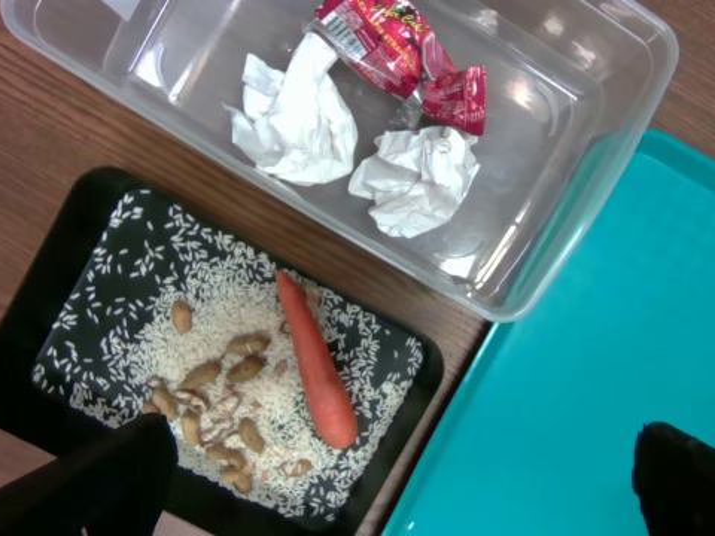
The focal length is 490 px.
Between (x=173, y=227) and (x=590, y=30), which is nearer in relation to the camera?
(x=590, y=30)

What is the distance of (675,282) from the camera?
1.121 feet

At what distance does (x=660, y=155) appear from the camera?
33.5cm

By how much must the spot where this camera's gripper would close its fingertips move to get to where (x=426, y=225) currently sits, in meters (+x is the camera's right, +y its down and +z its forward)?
(0.038, -0.062, 0.225)

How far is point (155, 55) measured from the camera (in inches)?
13.95

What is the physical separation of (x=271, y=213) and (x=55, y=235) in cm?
15.0

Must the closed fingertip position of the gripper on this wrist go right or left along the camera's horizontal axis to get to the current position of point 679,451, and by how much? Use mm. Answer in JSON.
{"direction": "right", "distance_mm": 45}

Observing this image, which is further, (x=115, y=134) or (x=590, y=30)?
(x=115, y=134)

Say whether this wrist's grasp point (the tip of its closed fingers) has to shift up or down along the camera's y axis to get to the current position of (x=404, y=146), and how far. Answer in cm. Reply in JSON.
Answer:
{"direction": "up", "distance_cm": 11.0}

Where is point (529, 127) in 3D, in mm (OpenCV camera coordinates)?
(126, -103, 343)

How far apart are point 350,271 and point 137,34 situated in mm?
217

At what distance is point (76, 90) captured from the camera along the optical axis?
0.36 meters

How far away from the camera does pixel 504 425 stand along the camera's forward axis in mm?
354

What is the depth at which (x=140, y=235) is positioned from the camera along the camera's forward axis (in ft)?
1.19

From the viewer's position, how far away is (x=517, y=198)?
0.35 meters

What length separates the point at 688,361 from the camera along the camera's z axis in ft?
1.13

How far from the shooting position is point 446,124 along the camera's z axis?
30.8cm

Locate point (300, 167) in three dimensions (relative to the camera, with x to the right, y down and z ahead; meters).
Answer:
(-0.035, -0.062, 0.306)

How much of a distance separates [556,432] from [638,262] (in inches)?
5.61

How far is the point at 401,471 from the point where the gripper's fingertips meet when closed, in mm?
294

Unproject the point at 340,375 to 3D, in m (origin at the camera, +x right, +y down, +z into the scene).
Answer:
(-0.012, 0.079, 0.359)

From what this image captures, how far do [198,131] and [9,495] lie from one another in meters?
0.32

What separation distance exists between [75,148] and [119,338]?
0.14 meters

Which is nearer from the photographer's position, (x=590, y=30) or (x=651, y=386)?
(x=590, y=30)

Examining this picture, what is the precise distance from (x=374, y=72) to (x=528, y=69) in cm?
11.7
